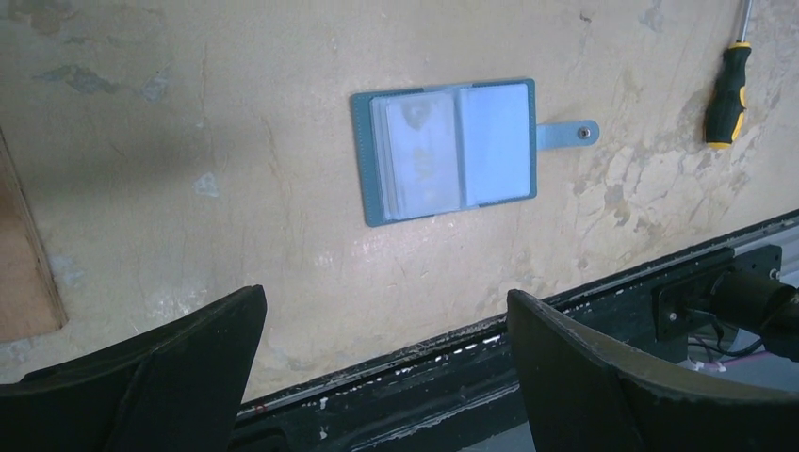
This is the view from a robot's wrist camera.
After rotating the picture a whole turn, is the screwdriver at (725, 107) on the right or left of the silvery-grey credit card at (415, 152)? right
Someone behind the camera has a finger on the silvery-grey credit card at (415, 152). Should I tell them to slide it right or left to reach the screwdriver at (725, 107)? right
